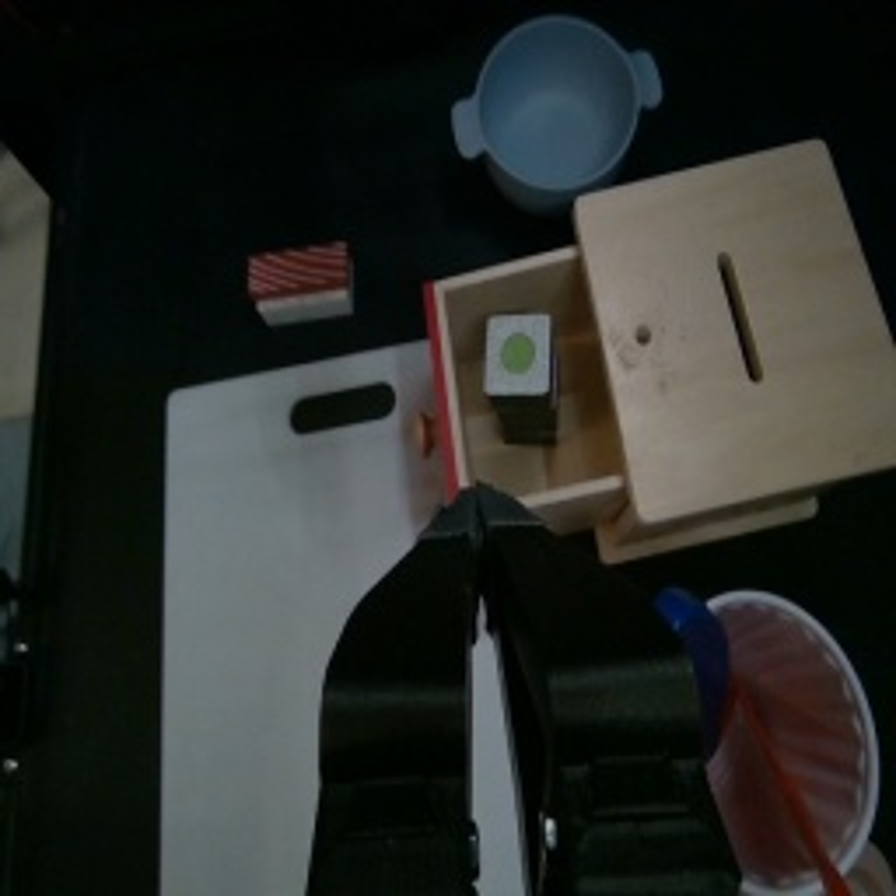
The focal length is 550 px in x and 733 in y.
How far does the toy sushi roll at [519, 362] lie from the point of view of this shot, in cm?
Maybe 32.8 centimetres.
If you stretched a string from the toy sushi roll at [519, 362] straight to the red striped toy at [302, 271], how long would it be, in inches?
That's roughly 8.0 inches.
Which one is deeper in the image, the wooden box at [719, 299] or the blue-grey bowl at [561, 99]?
The more distant is the blue-grey bowl.
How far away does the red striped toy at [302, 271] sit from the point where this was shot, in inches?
Looks like 17.2 inches.
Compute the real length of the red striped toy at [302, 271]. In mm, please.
My estimate is 81 millimetres.
